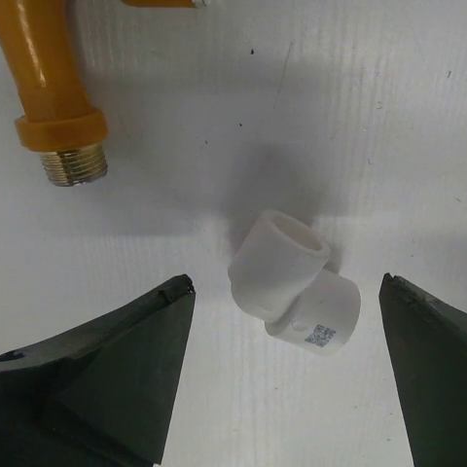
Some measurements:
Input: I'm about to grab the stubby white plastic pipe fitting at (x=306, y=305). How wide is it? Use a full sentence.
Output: A grasp on the stubby white plastic pipe fitting at (x=306, y=305) requires a jaw opening of about 0.058 m.
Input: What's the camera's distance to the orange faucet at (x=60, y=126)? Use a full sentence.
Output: The scene depth at the orange faucet at (x=60, y=126) is 0.119 m.
